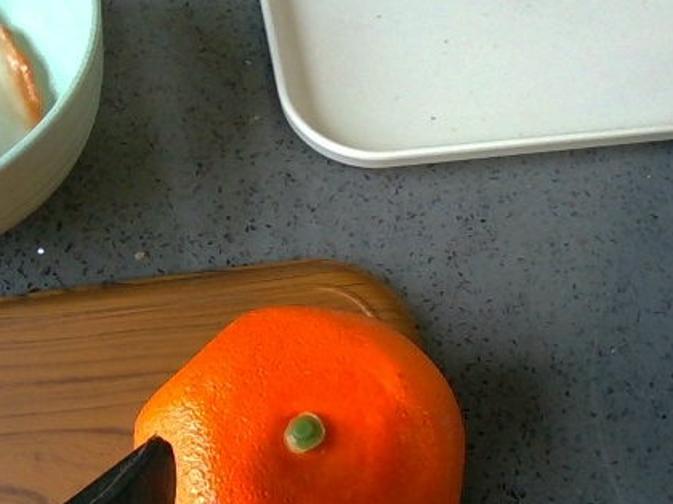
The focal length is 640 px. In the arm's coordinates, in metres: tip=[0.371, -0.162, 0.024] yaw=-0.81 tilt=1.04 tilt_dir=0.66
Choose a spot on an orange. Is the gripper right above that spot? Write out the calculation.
Orange: at (311, 423)
Where the gripper would land: (392, 498)
Offset right in the picture ~ -0.017 m
Offset up in the picture ~ 0.013 m
Picture right, in the arm's axes = (cos(yaw), sin(yaw)) = (cos(-0.81), sin(-0.81)) = (0.689, -0.724)
Picture up, in the arm's axes = (-sin(yaw), cos(yaw)) = (0.724, 0.689)
Move = offset right * picture right + offset up * picture up = -0.017 * (0.689, -0.724) + 0.013 * (0.724, 0.689) = (-0.002, 0.021) m
Target = tip + move = (0.371, -0.162) + (-0.002, 0.021) = (0.369, -0.141) m
Distance to move = sqrt((-0.002)**2 + 0.021**2) = 0.021 m
Lined up (within 0.02 m)? 0.021 >= 0.02, so no
